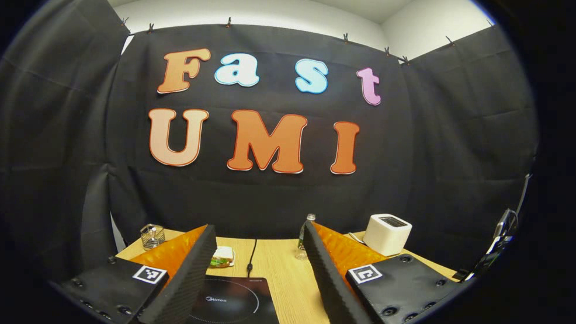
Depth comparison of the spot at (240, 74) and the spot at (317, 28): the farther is the spot at (317, 28).
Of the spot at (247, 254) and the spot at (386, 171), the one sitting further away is the spot at (386, 171).
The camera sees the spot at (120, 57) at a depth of 593 mm.
